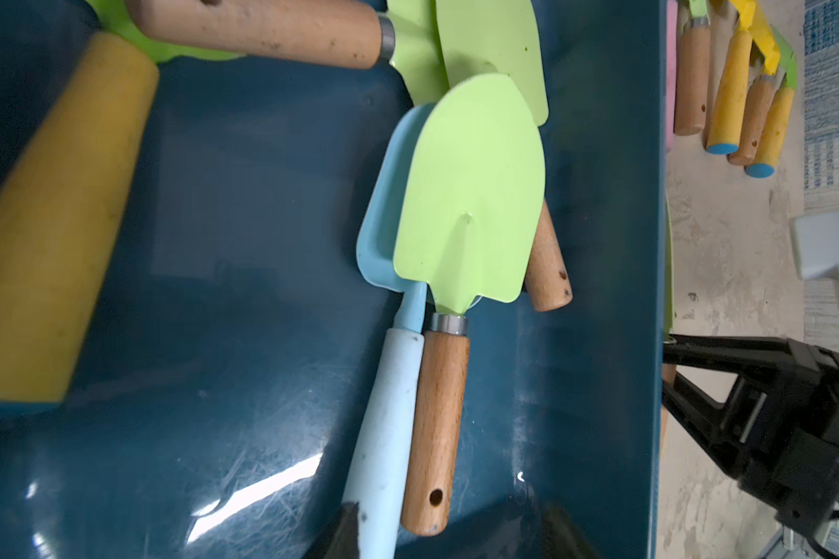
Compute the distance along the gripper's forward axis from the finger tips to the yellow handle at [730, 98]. 0.313 m
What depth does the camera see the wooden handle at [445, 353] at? 0.161 m
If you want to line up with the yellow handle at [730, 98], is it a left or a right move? Right
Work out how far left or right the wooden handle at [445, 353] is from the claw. 0.005 m to the left
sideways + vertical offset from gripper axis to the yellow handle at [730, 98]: 0.261 m to the right; 0.089 m up
